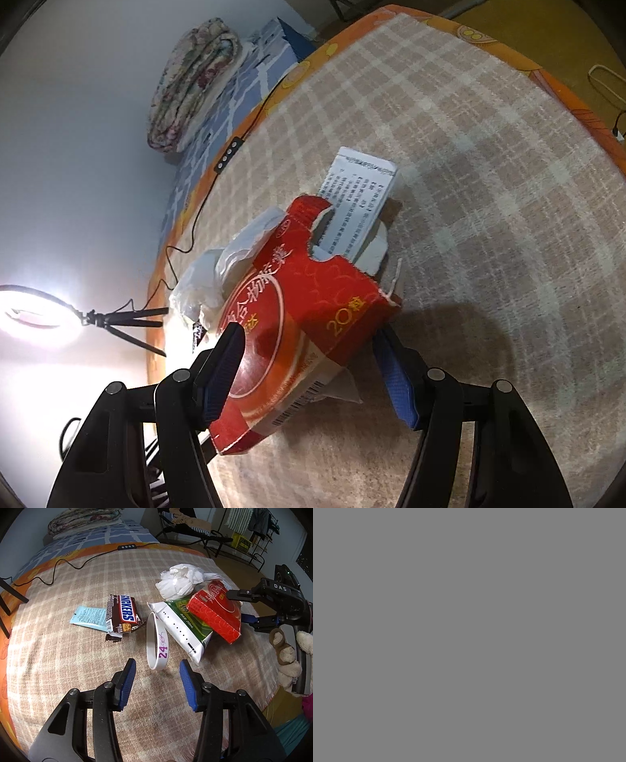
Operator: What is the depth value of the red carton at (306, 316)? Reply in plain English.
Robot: Close to 10.7 centimetres.
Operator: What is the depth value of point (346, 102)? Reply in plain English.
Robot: Close to 19.6 centimetres.
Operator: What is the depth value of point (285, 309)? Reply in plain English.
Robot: Close to 11.5 centimetres.
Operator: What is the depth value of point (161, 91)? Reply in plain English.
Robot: Close to 79.9 centimetres.
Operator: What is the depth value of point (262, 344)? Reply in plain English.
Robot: Close to 11.5 centimetres.
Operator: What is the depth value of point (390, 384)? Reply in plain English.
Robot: Close to 8.4 centimetres.
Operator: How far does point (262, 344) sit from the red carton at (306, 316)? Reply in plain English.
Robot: About 2.9 centimetres.
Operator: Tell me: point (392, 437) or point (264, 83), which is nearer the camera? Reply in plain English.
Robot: Going with point (392, 437).
